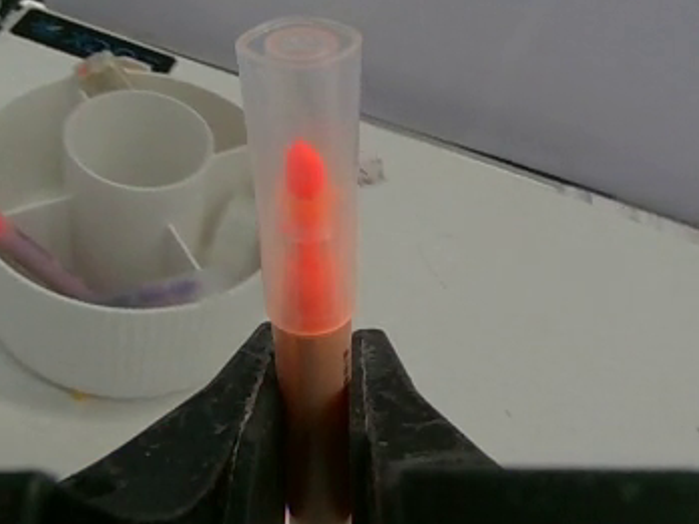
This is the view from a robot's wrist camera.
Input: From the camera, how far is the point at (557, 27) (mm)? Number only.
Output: 524
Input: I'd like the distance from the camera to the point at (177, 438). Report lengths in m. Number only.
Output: 0.092
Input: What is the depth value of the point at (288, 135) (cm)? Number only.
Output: 9.0
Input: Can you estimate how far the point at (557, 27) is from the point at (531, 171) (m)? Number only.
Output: 0.130
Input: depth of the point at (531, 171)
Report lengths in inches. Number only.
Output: 24.5
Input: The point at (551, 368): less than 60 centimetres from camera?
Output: yes
